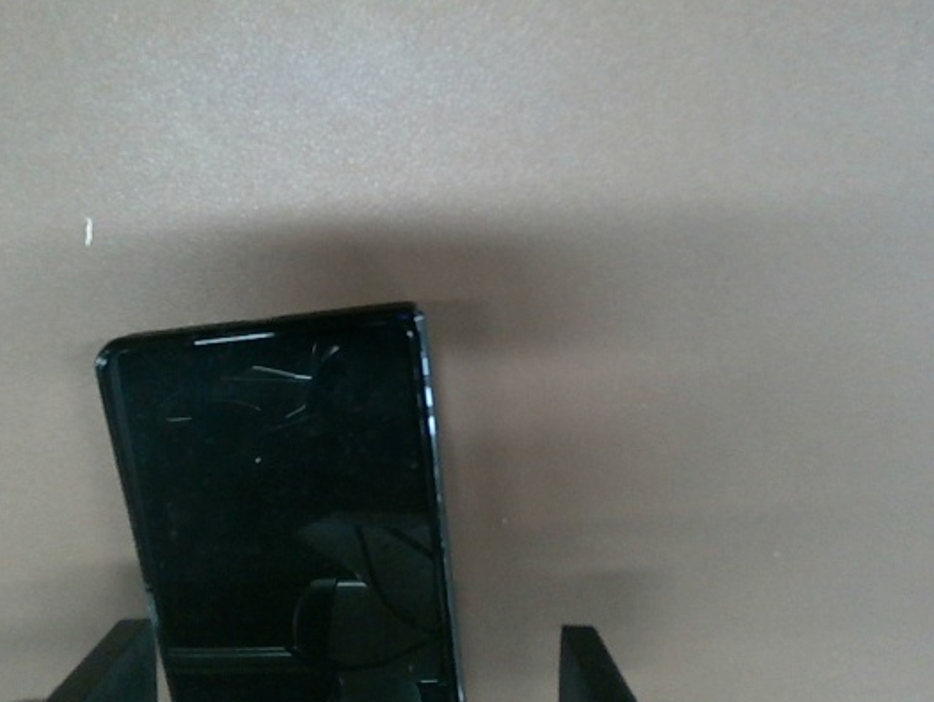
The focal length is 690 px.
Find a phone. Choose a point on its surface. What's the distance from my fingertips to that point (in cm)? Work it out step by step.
Where the fingertips would meet: at (364, 640), depth ≈ 16.4 cm
Phone: at (276, 439), depth ≈ 14.7 cm
Ahead = object depth - fingertip depth = 14.7 - 16.4 = -1.7 cm
Right of the fingertips ≈ -1.8 cm
Down from the fingertips ≈ -4.9 cm
Total distance = √(ahead² + right² + down²) = √((-1.7)² + (-1.8)² + (-4.9)²) = 5.5 cm
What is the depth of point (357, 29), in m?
0.138
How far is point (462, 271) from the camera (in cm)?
15.1
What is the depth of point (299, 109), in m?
0.142
